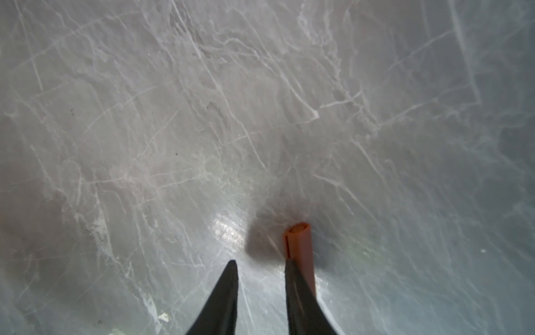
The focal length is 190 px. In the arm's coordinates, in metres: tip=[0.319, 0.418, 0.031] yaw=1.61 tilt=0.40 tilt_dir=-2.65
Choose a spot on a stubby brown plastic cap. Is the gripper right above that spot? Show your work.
Stubby brown plastic cap: pixel (298, 246)
Where the gripper would land: (263, 254)
Error right in the image ≈ 0.019 m
Error up in the image ≈ 0.011 m
Image right, in the arm's axes = (cos(yaw), sin(yaw)) = (cos(1.61), sin(1.61)) = (-0.039, 0.999)
Image up, in the arm's axes = (-sin(yaw), cos(yaw)) = (-0.999, -0.039)
Move = error right * image right + error up * image up = 0.019 * (-0.039, 0.999) + 0.011 * (-0.999, -0.039) = (-0.012, 0.019) m
Target = tip + move = (0.319, 0.418) + (-0.012, 0.019) = (0.307, 0.437) m
Distance to move = sqrt((-0.012)^2 + 0.019^2) = 0.022 m
Lined up (within 0.02 m)? 0.022 >= 0.02, so no
